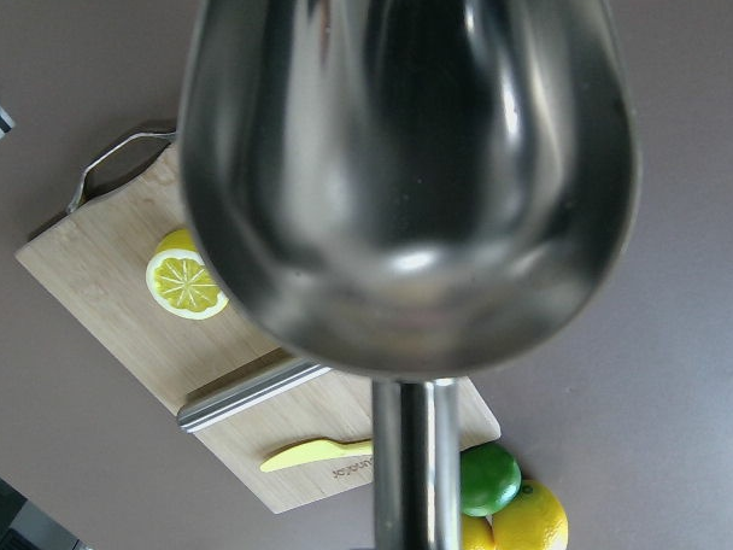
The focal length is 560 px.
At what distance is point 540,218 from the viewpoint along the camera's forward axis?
11.9 cm

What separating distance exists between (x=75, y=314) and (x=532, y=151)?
1.344ft

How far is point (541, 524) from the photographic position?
1.497 feet

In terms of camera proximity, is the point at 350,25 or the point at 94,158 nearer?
the point at 350,25

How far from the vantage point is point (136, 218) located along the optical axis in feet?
1.263

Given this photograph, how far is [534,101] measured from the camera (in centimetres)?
12.4

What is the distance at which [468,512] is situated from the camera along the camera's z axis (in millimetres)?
459

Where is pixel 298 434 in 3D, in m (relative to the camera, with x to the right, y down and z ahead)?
(-0.059, 0.137, 0.478)

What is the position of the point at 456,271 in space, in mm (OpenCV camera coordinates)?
(19, -1, 118)

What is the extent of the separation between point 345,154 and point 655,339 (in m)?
0.373

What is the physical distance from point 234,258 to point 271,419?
37.9 centimetres

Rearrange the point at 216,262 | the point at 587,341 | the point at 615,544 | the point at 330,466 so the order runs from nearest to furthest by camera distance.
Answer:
the point at 216,262 < the point at 587,341 < the point at 330,466 < the point at 615,544

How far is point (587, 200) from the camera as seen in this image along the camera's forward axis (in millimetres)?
118

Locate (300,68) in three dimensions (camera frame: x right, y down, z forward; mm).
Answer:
(-15, -49, 131)

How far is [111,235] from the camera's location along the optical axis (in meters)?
0.393

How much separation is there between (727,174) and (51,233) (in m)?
0.455

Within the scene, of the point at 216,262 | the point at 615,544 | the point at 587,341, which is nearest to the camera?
the point at 216,262

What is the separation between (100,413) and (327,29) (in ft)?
1.577

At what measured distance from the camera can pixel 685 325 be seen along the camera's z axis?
1.339 feet

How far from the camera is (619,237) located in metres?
0.117

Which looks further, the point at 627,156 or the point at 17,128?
the point at 17,128

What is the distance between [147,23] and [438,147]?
0.288 meters

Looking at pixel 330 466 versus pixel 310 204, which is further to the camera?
pixel 330 466
